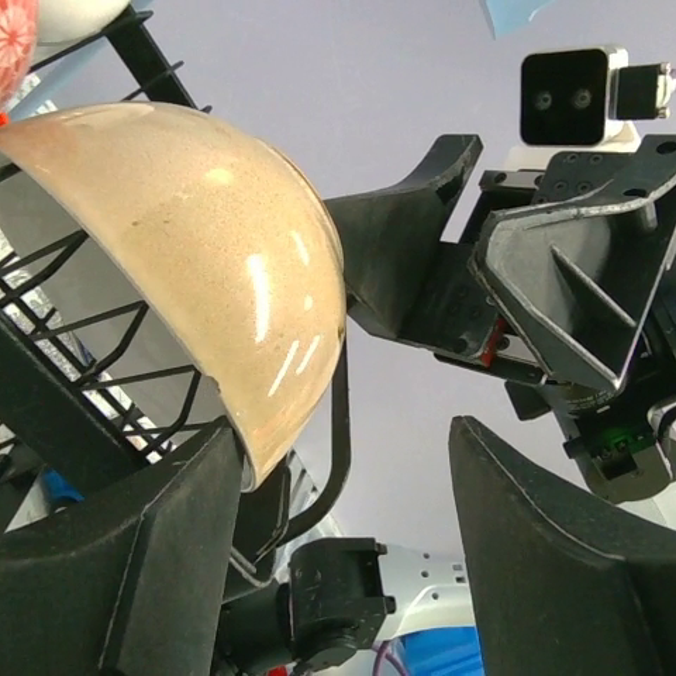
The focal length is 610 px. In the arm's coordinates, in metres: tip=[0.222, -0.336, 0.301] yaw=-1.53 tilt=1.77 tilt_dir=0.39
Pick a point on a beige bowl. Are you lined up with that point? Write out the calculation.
Beige bowl: pixel (199, 210)
Where the gripper would land, going straight down: (278, 454)
Offset right in the picture ≈ -0.060 m
Offset up in the picture ≈ 0.010 m
Picture right, in the arm's axes = (cos(yaw), sin(yaw)) = (cos(-1.53), sin(-1.53)) = (0.041, -0.999)
Picture up, in the arm's axes = (-sin(yaw), cos(yaw)) = (0.999, 0.041)
Move = offset right × picture right + offset up × picture up = -0.060 × (0.041, -0.999) + 0.010 × (0.999, 0.041) = (0.008, 0.060) m
Goal = tip + move = (0.222, -0.336) + (0.008, 0.060) = (0.230, -0.276) m
Length of the move = √(0.008² + 0.060²) = 0.061 m
Lined up (within 0.02 m)? 0.061 ≥ 0.02, so no
